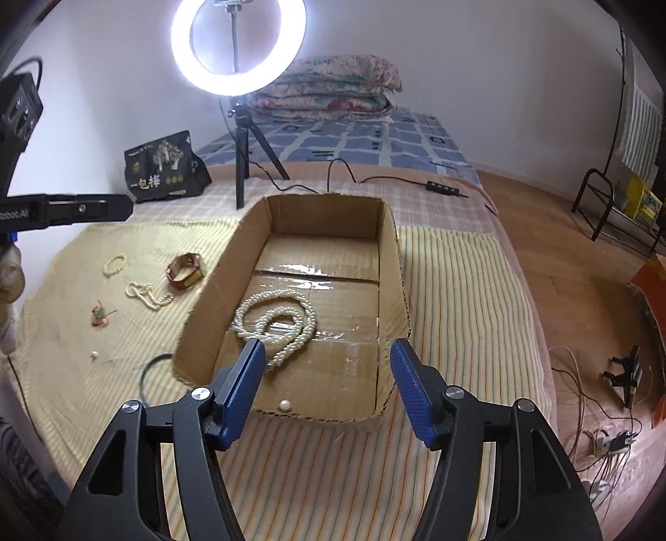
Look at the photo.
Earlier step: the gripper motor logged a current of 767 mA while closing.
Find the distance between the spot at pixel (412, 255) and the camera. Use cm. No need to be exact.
33
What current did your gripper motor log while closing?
It logged 767 mA.
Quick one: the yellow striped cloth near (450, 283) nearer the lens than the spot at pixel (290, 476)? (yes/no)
no
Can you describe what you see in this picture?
Two black gripper fingers with blue tips are in front of an open cardboard box holding a string of white beads, with jewellery and a black bag to the left, a lit ring light and folded bedding behind, and cables on the wooden floor to the right.
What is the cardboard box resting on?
The cardboard box is resting on a pale yellow striped cloth.
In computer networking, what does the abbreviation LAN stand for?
Local area network
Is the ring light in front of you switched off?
No, the ring light is switched on and glowing bright white.
